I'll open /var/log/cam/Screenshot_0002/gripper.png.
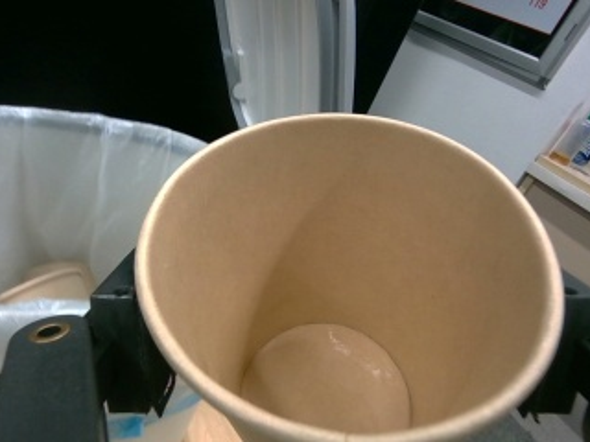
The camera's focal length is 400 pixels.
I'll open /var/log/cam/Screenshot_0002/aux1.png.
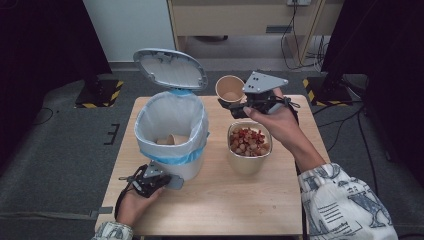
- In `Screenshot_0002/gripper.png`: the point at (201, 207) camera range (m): 0.088
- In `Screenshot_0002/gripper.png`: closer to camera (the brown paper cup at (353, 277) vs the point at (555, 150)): brown paper cup at (353, 277)
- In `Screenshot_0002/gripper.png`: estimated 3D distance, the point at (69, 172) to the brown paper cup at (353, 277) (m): 0.258
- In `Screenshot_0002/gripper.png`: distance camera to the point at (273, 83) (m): 0.276
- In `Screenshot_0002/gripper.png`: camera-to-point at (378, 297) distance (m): 0.137
